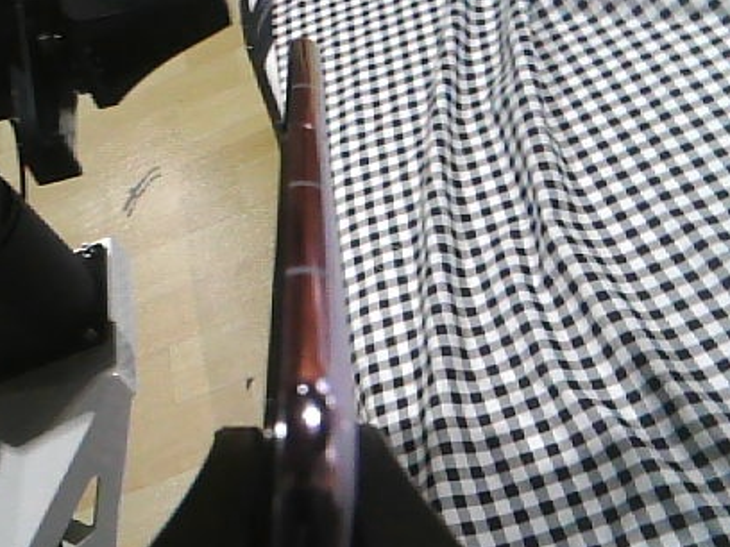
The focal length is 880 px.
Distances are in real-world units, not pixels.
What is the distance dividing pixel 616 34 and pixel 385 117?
244 millimetres

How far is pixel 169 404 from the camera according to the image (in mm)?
1493

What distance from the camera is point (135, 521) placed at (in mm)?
1382

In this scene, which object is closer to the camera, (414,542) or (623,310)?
(414,542)

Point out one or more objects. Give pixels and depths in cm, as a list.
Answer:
- phone (305,229): 12.6 cm
- pale wooden floor (172,229): 174.2 cm

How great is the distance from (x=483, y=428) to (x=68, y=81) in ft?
1.441

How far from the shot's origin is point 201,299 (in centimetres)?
161.3

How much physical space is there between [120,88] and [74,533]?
293 mm

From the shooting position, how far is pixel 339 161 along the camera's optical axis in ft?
2.918

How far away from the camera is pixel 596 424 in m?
0.687

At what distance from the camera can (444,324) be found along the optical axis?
756 millimetres

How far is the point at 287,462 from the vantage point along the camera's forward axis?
0.317 feet

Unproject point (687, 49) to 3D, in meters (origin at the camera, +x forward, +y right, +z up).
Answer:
(0.888, 0.311, 0.217)

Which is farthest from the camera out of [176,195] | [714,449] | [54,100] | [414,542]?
[176,195]

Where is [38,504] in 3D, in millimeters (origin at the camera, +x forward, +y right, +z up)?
(495, -186, -133)

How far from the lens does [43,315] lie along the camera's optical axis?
1.626 ft

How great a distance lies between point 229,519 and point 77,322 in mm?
452

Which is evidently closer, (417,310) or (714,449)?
(714,449)
